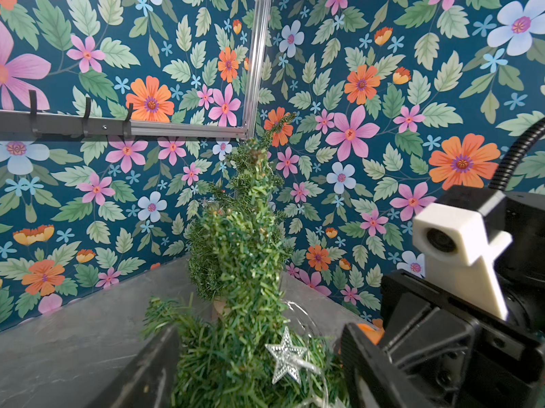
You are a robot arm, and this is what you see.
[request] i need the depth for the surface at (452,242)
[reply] 14.9 centimetres
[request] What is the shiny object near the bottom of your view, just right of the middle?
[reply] It is a silver star-shaped ornament.
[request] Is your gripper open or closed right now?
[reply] Your gripper is open, with its two dark fingers spread apart.
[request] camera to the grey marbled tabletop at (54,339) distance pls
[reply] 44.9 centimetres
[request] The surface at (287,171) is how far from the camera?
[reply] 81.4 centimetres
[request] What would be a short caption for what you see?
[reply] Green tinsel garland against floral wallpaper
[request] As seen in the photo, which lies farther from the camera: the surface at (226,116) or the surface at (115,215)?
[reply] the surface at (226,116)
